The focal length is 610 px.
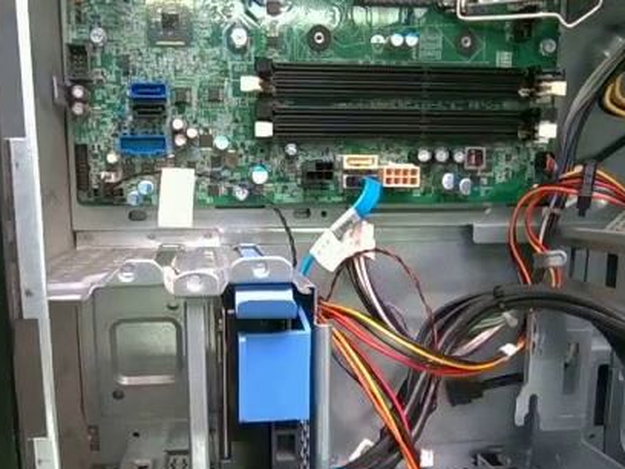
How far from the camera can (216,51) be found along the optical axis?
0.297m

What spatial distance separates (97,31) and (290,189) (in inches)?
4.61

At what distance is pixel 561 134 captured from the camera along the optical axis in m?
0.336

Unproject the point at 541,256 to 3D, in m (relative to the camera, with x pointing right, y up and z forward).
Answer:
(0.114, -0.012, 0.310)

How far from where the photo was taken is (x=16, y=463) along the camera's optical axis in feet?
0.469

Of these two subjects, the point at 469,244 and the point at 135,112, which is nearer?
the point at 135,112

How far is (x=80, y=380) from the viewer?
0.304 m

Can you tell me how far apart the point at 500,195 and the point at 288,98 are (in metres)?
0.123

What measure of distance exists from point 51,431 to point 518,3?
0.287m

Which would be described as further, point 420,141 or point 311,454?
point 420,141

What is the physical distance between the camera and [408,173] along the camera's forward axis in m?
0.307

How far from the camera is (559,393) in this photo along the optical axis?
11.69 inches

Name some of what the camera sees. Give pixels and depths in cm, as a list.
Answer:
- disk [276,371]: 17.0 cm
- drive cage [138,376]: 31.5 cm

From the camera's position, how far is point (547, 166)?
1.051 feet

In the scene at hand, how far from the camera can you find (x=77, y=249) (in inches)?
11.74

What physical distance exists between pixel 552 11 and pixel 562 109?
50 mm

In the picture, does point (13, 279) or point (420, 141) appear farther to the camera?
point (420, 141)

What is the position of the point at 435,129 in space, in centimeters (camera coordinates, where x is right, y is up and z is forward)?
(6.1, 5.2, 31.3)
